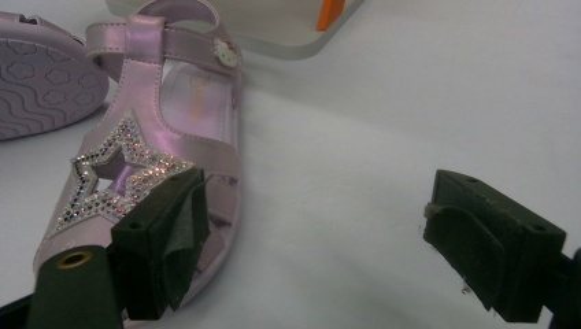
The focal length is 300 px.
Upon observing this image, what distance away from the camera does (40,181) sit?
16.7 centimetres

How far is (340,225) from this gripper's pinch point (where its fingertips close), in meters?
0.043

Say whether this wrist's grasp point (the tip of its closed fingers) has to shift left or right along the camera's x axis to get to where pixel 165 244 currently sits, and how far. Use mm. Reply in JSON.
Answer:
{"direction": "left", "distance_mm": 37}

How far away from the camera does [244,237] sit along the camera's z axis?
0.468ft

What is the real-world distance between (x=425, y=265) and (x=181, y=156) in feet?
0.378

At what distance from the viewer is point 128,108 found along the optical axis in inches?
4.74

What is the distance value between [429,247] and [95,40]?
179 millimetres

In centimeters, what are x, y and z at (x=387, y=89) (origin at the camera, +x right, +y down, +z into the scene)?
(6.8, -5.3, 20.9)

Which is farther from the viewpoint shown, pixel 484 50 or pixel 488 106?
pixel 484 50

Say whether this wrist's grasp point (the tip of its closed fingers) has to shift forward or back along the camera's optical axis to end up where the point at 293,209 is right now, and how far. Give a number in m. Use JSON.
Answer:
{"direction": "forward", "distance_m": 0.040}

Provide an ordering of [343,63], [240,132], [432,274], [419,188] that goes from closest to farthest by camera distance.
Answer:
[432,274]
[419,188]
[240,132]
[343,63]

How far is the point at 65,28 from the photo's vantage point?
0.287 meters

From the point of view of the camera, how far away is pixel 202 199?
88mm

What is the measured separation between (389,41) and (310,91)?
9.5 centimetres

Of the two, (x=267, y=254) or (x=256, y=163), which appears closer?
(x=267, y=254)

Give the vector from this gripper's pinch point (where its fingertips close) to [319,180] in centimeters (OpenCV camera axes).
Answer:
(0.7, 0.2, 5.0)

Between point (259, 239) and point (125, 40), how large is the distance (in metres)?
0.106

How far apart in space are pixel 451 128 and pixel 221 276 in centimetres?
15.8

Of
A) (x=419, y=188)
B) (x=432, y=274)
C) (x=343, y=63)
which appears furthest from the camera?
(x=343, y=63)

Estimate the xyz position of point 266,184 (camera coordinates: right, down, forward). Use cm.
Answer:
(-1.3, 1.1, 16.2)

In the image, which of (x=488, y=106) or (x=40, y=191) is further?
(x=488, y=106)

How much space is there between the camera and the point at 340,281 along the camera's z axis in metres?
0.129

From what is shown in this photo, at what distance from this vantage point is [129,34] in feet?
0.409

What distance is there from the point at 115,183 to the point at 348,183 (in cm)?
10.9

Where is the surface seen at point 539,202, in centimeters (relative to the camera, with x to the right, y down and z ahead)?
(12.7, 1.9, 15.1)

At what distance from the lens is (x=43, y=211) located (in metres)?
0.155

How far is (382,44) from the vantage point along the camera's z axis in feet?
0.809
